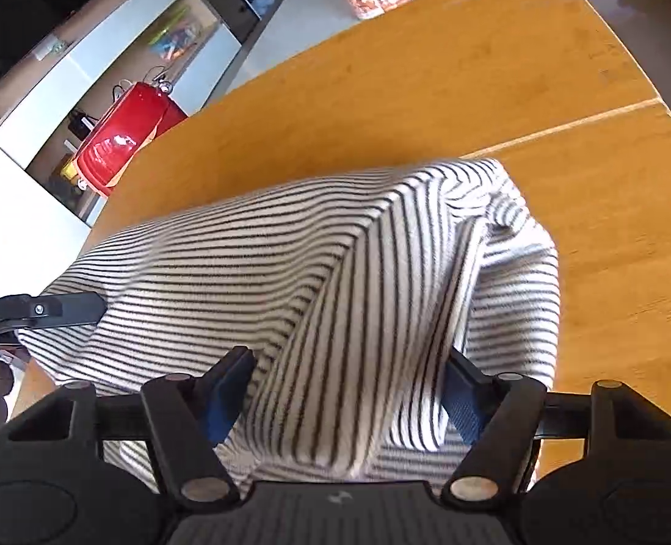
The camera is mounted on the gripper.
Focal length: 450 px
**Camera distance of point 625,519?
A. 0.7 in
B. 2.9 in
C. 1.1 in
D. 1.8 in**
D.

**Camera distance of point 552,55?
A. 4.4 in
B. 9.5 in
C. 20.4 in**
B.

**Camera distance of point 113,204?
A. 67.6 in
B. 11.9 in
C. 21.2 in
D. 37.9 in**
C.

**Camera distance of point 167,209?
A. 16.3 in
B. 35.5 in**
A.

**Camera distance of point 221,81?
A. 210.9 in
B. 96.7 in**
B.

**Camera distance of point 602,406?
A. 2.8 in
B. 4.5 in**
A.

